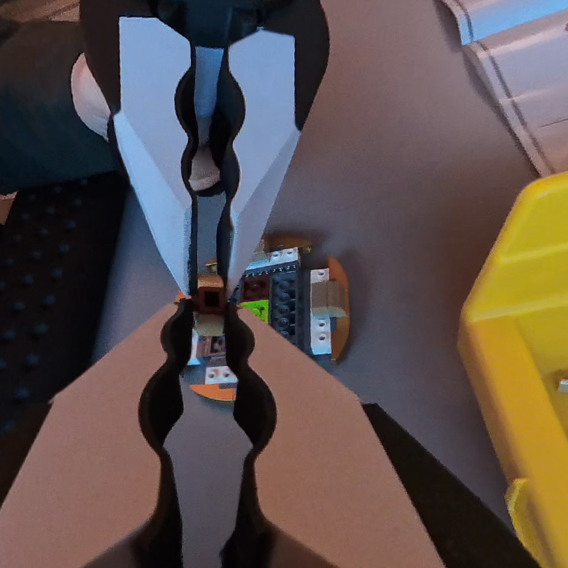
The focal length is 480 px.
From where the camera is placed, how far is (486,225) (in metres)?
0.278

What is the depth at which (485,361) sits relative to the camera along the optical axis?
0.587 feet

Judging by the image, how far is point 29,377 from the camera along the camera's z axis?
0.254m

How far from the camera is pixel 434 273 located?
10.47 inches

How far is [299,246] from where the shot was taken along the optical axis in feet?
0.937

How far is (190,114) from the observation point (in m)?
0.192

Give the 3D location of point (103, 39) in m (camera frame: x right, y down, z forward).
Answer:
(-0.064, -0.083, 0.174)

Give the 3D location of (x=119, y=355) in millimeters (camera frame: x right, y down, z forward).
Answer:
(-38, 17, 103)

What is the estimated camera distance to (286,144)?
175 mm

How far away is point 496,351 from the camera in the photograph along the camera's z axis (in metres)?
0.180

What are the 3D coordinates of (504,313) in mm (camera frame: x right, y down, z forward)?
(77, 13, 187)

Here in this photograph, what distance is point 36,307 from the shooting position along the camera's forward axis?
0.939 ft
